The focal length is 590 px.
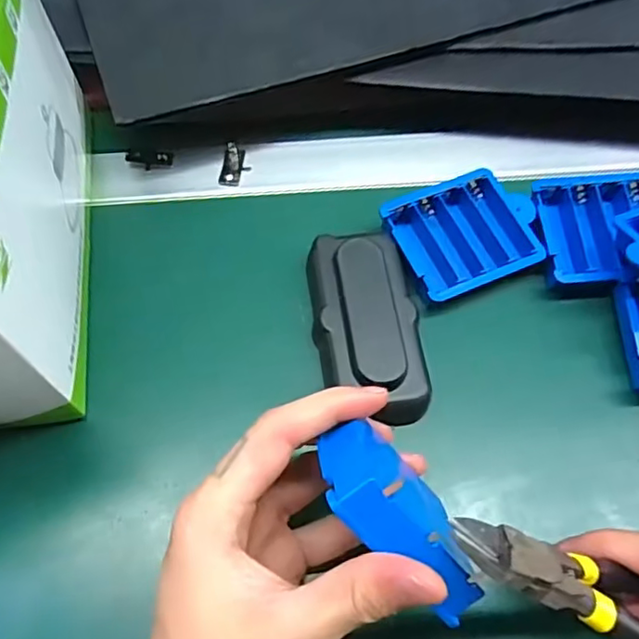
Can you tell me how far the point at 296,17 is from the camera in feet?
1.192

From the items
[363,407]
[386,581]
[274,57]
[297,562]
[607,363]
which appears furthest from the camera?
[274,57]

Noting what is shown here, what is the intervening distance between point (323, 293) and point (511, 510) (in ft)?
0.457

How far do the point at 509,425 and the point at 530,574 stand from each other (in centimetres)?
12.5

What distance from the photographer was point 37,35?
269 millimetres

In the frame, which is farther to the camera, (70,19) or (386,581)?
(70,19)

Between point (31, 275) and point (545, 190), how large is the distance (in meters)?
0.273

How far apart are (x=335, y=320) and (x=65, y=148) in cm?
15.7

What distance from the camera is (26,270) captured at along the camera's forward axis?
0.765 feet

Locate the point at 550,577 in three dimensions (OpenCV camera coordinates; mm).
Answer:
(72, 81, 184)

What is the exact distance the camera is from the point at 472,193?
348 mm

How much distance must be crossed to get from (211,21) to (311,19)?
58 mm

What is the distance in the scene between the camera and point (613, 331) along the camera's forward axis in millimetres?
326

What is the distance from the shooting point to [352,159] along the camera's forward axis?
0.386 metres

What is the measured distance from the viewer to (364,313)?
0.295 metres

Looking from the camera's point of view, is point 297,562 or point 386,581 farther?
point 297,562

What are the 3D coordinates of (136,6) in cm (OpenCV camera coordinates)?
(-11.0, -18.5, 36.5)

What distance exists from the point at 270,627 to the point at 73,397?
15.8 centimetres

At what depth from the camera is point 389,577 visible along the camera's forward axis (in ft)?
0.564

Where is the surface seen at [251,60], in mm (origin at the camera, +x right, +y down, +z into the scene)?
(-39, -145, 349)

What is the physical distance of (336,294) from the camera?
0.306 metres

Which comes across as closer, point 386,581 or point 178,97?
point 386,581

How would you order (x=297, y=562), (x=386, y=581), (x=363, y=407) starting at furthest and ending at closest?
1. (x=297, y=562)
2. (x=363, y=407)
3. (x=386, y=581)
